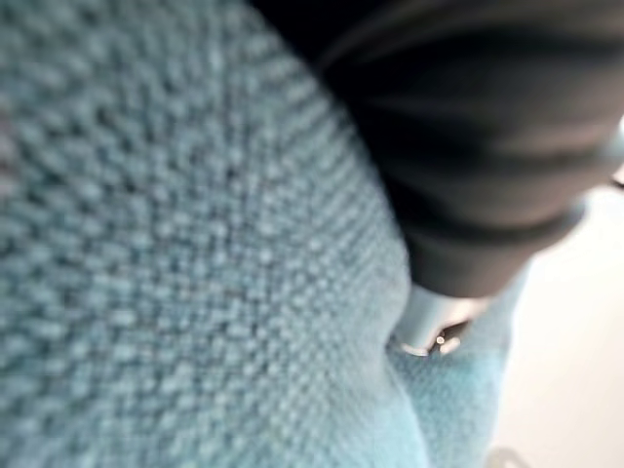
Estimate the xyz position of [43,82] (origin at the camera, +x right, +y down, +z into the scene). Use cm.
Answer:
(-4.5, -2.8, 4.9)

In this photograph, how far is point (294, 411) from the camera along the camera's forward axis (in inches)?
3.09

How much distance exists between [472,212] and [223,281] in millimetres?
54

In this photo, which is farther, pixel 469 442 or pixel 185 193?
pixel 469 442

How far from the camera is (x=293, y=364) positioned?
0.078 meters

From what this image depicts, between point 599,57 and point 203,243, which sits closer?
point 599,57

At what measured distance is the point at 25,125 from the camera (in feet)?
0.164

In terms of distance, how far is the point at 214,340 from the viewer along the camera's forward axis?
0.065 m

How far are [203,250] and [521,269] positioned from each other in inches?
3.08

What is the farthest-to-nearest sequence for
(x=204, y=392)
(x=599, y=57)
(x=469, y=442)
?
(x=469, y=442) > (x=204, y=392) > (x=599, y=57)

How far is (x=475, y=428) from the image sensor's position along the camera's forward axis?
98mm

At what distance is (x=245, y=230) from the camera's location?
0.223ft

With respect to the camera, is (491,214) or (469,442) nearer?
(491,214)

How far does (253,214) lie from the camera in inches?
2.70

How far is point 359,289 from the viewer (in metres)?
0.063

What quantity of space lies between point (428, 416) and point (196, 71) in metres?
0.102

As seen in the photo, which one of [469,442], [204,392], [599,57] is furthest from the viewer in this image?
[469,442]

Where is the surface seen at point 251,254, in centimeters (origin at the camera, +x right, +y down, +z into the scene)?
(-1.5, 0.1, 7.0)

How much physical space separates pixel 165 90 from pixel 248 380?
0.058m

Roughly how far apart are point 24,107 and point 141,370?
0.159ft

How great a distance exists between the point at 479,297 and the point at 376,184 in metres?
0.043

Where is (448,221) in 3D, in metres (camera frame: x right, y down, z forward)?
(0.027, -0.006, 0.065)

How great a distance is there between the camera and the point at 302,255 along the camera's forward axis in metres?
0.075
